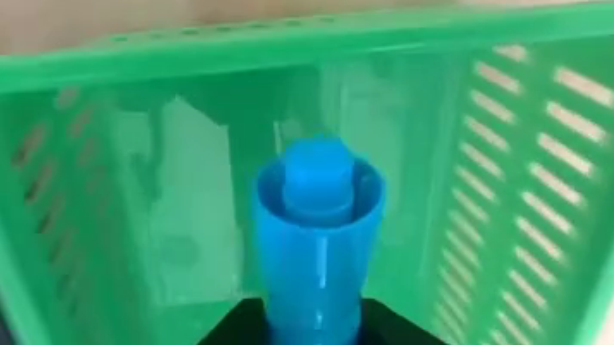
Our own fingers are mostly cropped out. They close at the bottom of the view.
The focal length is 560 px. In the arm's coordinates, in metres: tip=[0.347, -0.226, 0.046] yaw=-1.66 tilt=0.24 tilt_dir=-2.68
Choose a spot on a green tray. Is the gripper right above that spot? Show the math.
Green tray: pixel (568, 141)
Spot straight below the gripper: (314, 328)
Error right in the image ≈ 0.050 m
Error up in the image ≈ 0.033 m
Image right, in the arm's axes = (cos(yaw), sin(yaw)) = (cos(-1.66), sin(-1.66)) = (-0.089, -0.996)
Image up, in the arm's axes = (-sin(yaw), cos(yaw)) = (0.996, -0.089)
Move = error right * image right + error up * image up = 0.050 * (-0.089, -0.996) + 0.033 * (0.996, -0.089) = (0.028, -0.053) m
Goal = tip + move = (0.347, -0.226) + (0.028, -0.053) = (0.375, -0.279) m
Distance to move = sqrt(0.028^2 + (-0.053)^2) = 0.060 m
Lined up (within 0.02 m)? 0.060 >= 0.02, so no
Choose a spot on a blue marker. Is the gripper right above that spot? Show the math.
Blue marker: pixel (312, 330)
Spot straight below the gripper: (314, 328)
Error right in the image ≈ -0.006 m
Error up in the image ≈ 0.018 m
Image right, in the arm's axes = (cos(yaw), sin(yaw)) = (cos(-1.66), sin(-1.66)) = (-0.089, -0.996)
Image up, in the arm's axes = (-sin(yaw), cos(yaw)) = (0.996, -0.089)
Move = error right * image right + error up * image up = -0.006 * (-0.089, -0.996) + 0.018 * (0.996, -0.089) = (0.018, 0.004) m
Goal = tip + move = (0.347, -0.226) + (0.018, 0.004) = (0.365, -0.222) m
Distance to move = sqrt(0.018^2 + 0.004^2) = 0.018 m
Lined up (within 0.02 m)? 0.018 < 0.02, so yes
